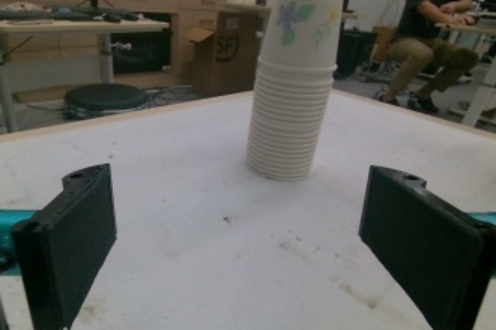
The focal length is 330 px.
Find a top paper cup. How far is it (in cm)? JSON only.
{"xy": [301, 41], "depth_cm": 26.9}
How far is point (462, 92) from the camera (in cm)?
326.7
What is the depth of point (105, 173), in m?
0.098
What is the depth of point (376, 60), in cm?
362.2
